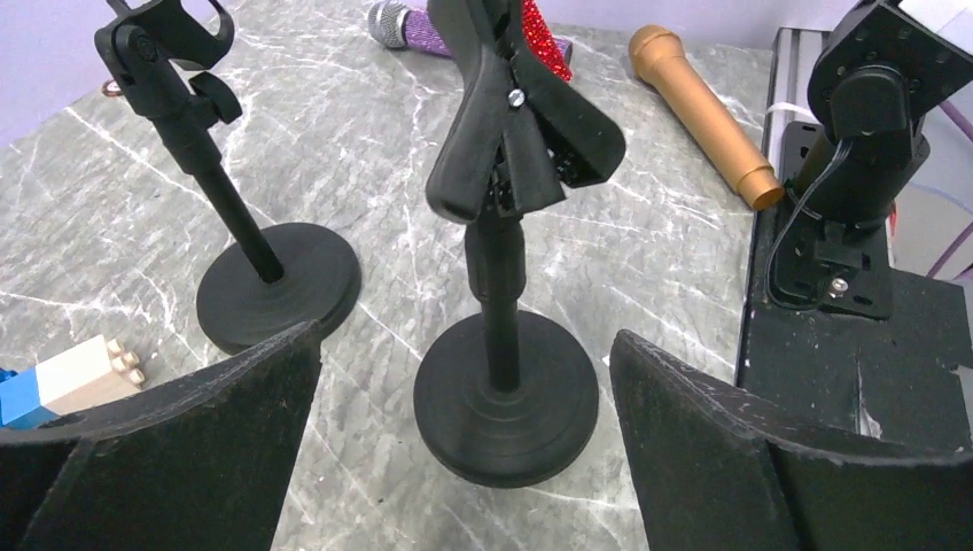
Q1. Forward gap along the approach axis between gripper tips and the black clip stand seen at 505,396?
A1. 4.6 cm.

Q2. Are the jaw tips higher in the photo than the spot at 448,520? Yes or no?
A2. Yes.

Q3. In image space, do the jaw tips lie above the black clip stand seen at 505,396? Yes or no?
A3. Yes.

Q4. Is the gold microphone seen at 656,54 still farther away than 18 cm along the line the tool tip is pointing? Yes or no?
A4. Yes.

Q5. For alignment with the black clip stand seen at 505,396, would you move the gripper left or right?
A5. Right.

